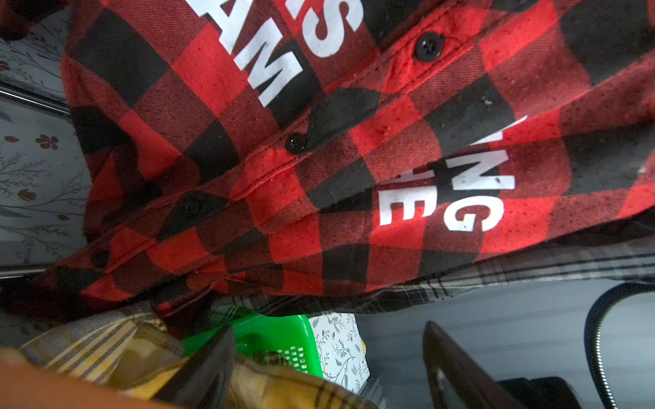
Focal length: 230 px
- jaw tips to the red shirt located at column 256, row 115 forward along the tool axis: 0.105 m
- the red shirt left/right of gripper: left
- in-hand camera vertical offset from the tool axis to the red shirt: up: 0.068 m
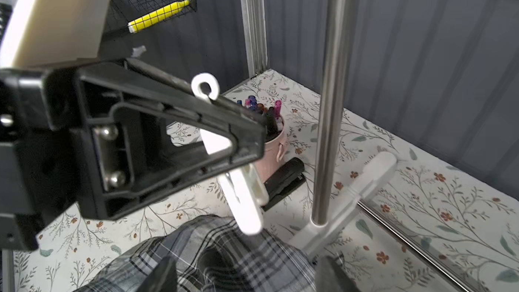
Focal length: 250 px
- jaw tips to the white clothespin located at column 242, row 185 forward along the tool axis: 0.038 m
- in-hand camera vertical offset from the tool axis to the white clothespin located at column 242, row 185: up: 0.009 m
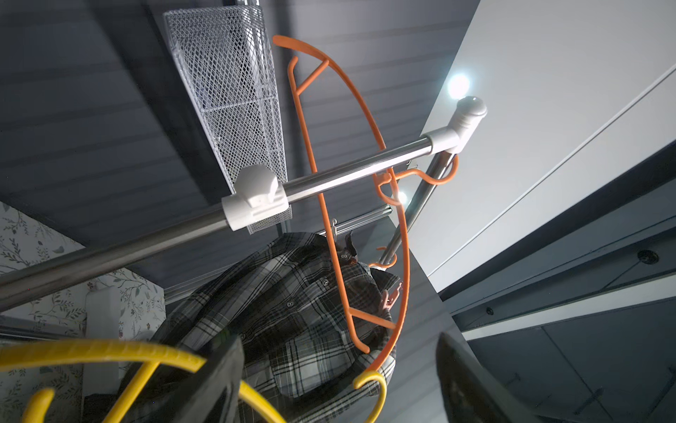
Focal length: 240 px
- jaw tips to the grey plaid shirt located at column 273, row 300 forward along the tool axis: 0.287 m
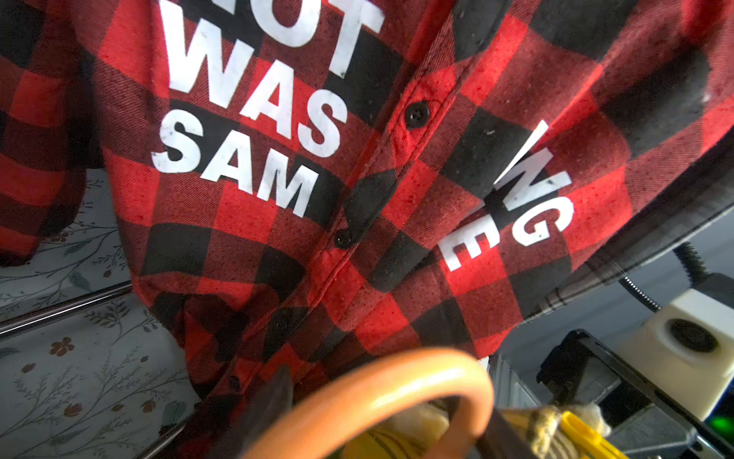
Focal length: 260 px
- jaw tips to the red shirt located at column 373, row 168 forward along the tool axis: 0.092 m
